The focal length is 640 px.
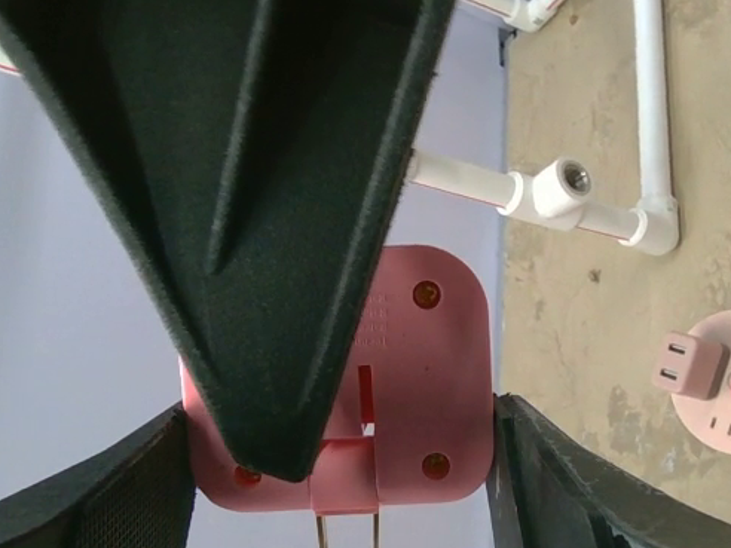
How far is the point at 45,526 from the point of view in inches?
3.09

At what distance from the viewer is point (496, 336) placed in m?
0.769

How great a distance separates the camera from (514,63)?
869 mm

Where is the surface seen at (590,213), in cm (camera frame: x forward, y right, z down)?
(49.5, 17.7, -4.7)

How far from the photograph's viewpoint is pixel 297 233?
0.326ft

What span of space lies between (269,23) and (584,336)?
23.23 inches

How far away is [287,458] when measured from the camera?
9.9cm

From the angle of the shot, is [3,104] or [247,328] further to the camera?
[3,104]

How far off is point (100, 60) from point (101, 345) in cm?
56.5

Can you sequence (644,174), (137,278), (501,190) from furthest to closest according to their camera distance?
(137,278)
(644,174)
(501,190)

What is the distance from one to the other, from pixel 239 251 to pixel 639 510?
0.224 feet

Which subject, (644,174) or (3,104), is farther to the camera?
(3,104)

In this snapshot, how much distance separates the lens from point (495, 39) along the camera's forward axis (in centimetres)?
93.1

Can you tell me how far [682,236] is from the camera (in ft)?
1.770

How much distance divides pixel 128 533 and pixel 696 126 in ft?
1.918

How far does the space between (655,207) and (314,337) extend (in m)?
0.508

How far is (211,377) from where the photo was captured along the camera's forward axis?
9.9cm

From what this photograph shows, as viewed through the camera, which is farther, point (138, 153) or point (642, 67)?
point (642, 67)

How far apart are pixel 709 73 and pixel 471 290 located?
0.538 meters

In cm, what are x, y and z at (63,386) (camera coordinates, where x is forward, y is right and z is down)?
(59.6, -28.0, 10.5)

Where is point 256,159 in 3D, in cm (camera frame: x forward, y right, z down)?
(9.9, -1.7, -1.7)

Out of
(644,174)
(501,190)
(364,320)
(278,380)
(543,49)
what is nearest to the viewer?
(278,380)

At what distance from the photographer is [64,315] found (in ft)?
2.005
